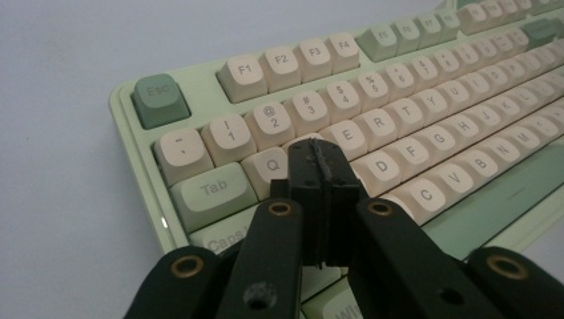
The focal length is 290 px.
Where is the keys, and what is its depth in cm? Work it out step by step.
Position in the image: (373, 133)
Endpoints: (369, 112), (385, 144)
Span in the image = √((385 − 369)² + (144 − 112)²) = 36 px
Physical span ≈ 1.6 cm
Distance = focal length × physical span / span in the image = 290 × 1.6 / 36 = 12.9 cm
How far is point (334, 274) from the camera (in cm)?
9.1
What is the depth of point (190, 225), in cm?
9.7
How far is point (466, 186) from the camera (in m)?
0.121
